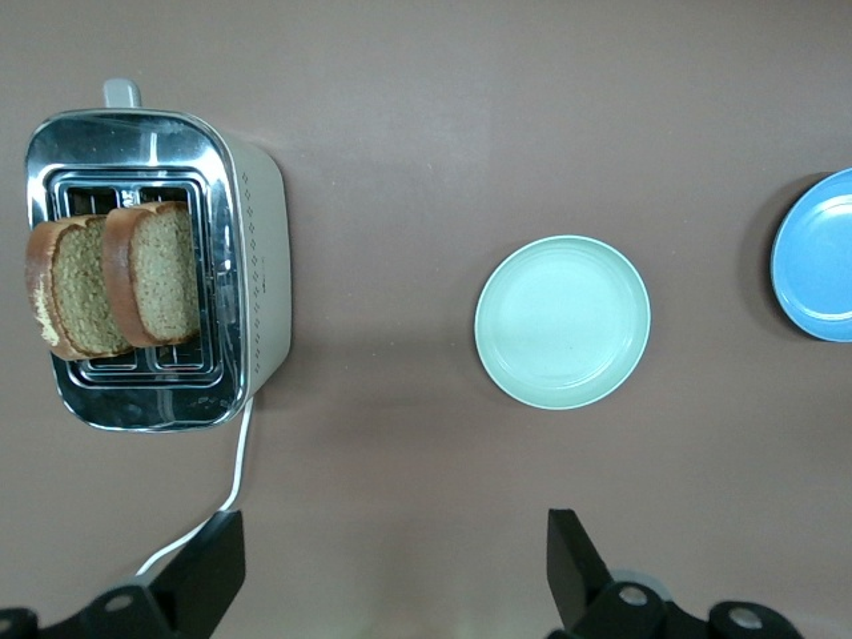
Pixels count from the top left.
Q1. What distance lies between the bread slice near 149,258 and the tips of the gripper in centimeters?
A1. 29.3 cm

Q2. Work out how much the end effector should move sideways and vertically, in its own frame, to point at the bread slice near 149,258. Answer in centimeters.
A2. left 18.8 cm / up 9.2 cm

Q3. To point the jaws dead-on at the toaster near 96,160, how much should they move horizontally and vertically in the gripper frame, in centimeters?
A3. left 23.0 cm / up 16.2 cm

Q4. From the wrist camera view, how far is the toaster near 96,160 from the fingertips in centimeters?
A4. 35.6 cm

